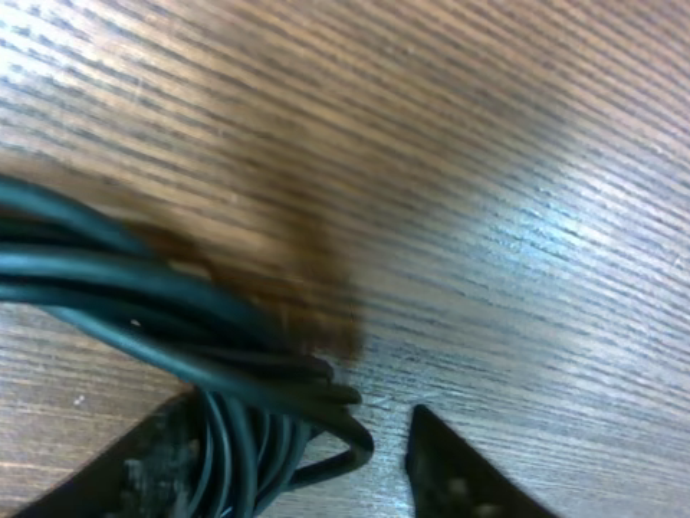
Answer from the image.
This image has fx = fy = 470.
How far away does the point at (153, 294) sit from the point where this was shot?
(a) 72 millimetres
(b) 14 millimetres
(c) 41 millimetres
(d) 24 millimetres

a

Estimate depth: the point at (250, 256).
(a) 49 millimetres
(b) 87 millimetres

b

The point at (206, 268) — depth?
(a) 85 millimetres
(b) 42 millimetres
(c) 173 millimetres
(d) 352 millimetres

a

